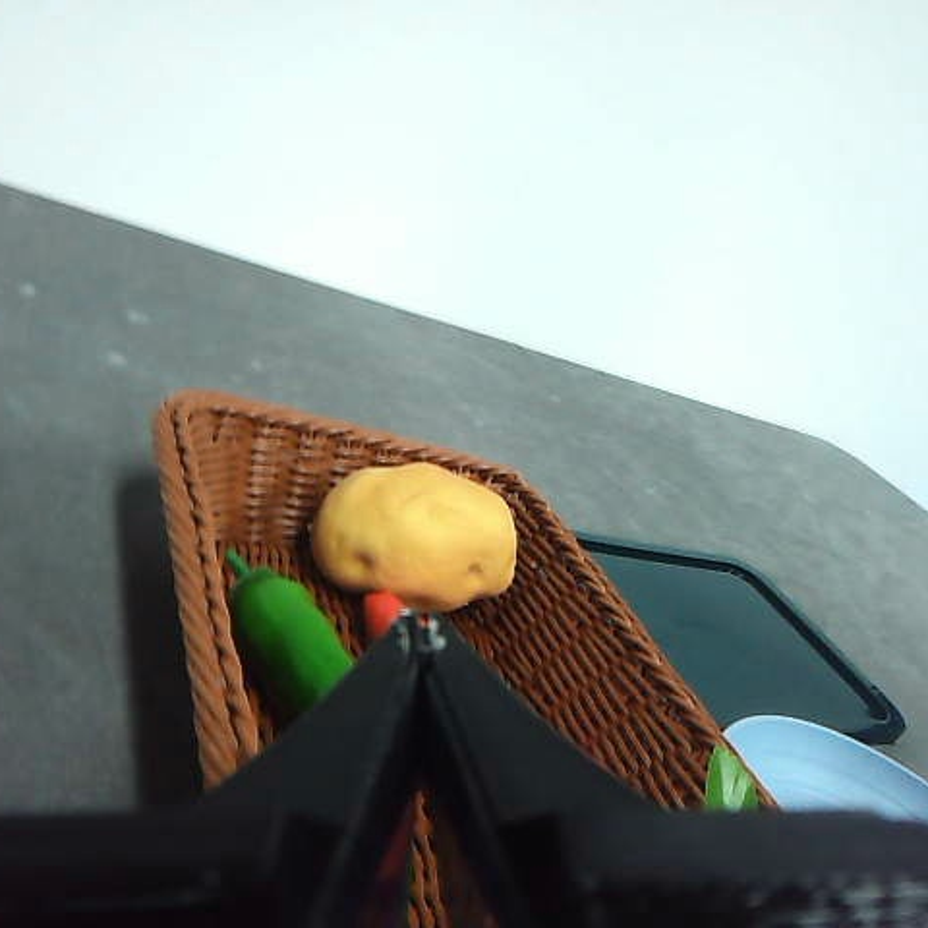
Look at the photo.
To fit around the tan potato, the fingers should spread 6 cm.
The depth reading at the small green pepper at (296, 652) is 29 cm.
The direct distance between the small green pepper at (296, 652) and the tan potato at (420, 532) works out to 8 cm.
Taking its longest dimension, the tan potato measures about 9 cm.
